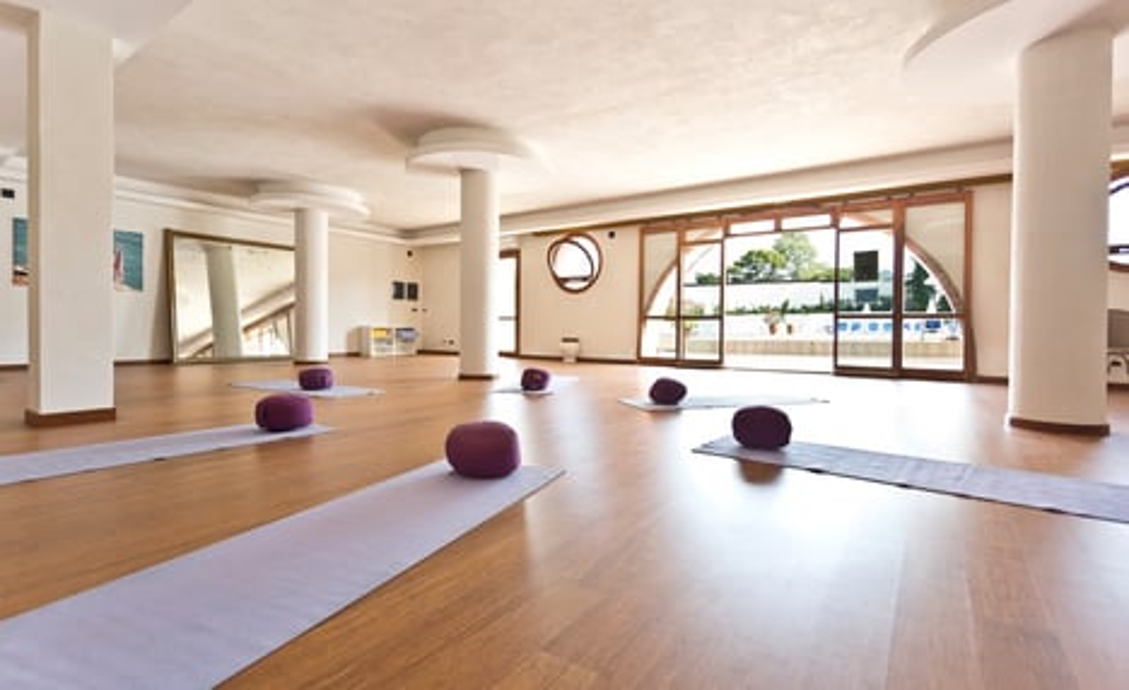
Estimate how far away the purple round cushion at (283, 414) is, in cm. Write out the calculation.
Edge pixels: (254, 412), (313, 412)
Actual size ≈ 36.0 cm
Size in pixels = 313 − 254 = 59 px
Focal length ≈ 560 px
Depth = focal length × actual size ÷ size in pixels = 560 × 36.0 ÷ 59 = 341.7 cm
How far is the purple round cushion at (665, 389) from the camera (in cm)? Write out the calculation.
Edge pixels: (647, 392), (687, 392)
Actual size ≈ 33.4 cm
Size in pixels = 687 − 647 = 40 px
Depth = focal length × actual size ÷ size in pixels = 560 × 33.4 ÷ 40 = 467.6 cm
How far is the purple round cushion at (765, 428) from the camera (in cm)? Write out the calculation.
Edge pixels: (731, 427), (792, 427)
Actual size ≈ 33.7 cm
Size in pixels = 792 − 731 = 61 px
Depth = focal length × actual size ÷ size in pixels = 560 × 33.7 ÷ 61 = 309.4 cm
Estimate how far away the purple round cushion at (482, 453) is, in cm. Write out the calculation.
Edge pixels: (444, 450), (520, 450)
Actual size ≈ 32.4 cm
Size in pixels = 520 − 444 = 76 px
Depth = focal length × actual size ÷ size in pixels = 560 × 32.4 ÷ 76 = 238.7 cm
